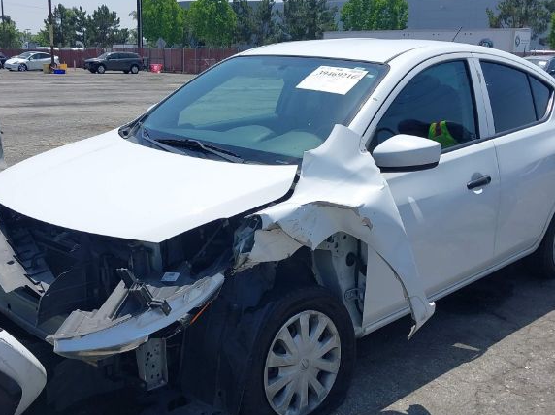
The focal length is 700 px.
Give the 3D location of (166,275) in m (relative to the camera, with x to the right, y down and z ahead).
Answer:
(-0.48, 0.30, 3.00)

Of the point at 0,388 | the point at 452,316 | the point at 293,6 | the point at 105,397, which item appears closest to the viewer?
the point at 0,388

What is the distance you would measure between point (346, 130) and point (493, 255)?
1.74m

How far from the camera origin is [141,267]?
307 cm

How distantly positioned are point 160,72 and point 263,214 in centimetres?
5739

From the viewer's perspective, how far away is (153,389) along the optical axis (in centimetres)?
313

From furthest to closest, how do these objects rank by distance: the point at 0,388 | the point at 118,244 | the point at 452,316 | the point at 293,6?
1. the point at 293,6
2. the point at 452,316
3. the point at 118,244
4. the point at 0,388

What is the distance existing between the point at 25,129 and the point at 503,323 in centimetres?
1208

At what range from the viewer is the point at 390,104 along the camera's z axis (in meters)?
3.88

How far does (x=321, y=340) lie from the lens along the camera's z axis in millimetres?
3500

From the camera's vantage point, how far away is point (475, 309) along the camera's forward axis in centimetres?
512

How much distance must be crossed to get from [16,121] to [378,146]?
1419cm

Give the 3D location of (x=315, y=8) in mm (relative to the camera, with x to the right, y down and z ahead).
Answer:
(4045, -21153, 74783)

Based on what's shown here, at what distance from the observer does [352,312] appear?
3694mm

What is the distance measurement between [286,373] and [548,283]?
10.4ft

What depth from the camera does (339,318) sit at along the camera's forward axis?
3.50 meters

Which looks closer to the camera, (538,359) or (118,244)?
(118,244)

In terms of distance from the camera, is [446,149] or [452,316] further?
[452,316]

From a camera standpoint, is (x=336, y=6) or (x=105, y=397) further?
(x=336, y=6)

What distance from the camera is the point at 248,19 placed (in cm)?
7814

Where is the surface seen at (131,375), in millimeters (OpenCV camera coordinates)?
(-661, 762, 3107)

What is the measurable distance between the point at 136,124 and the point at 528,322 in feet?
10.0

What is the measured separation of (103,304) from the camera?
2931 millimetres
